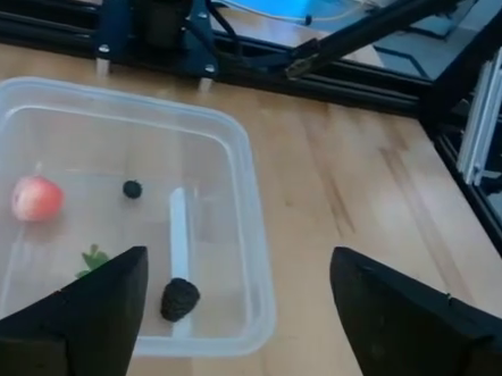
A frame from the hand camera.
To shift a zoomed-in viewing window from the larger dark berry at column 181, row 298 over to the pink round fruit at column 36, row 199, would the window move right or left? left
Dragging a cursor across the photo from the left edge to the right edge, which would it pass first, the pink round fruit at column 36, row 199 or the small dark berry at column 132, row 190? the pink round fruit
